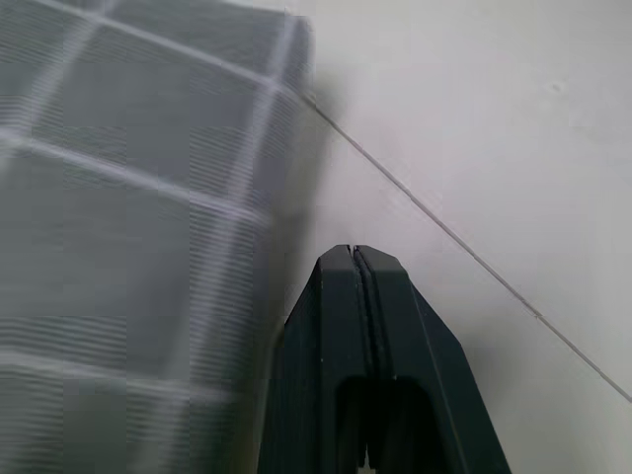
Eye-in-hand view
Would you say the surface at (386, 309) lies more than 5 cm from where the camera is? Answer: Yes.
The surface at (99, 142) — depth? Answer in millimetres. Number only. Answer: 84
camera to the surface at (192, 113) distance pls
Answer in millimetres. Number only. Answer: 91
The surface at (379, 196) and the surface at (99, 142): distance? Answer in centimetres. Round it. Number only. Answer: 8
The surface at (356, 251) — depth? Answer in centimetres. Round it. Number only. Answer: 9
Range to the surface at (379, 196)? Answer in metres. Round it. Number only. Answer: 0.13
